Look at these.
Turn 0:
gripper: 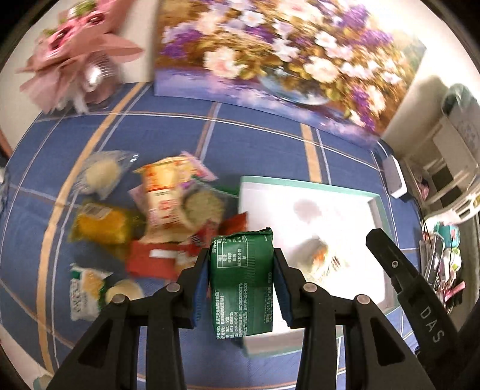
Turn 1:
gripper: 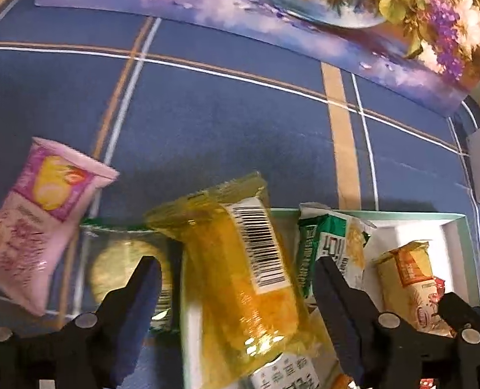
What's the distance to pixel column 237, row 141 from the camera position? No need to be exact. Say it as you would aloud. twenty-five centimetres
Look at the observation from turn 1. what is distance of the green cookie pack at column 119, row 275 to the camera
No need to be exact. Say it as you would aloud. sixteen centimetres
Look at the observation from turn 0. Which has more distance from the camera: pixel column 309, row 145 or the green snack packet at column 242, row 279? pixel column 309, row 145
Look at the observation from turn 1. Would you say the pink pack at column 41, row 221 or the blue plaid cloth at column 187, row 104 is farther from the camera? the blue plaid cloth
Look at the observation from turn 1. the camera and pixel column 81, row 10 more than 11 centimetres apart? yes
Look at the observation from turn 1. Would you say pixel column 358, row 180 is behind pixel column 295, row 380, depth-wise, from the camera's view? yes
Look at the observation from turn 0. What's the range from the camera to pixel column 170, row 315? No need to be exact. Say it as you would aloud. six centimetres
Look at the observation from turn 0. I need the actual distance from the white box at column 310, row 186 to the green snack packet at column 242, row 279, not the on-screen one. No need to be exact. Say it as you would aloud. twenty-two centimetres
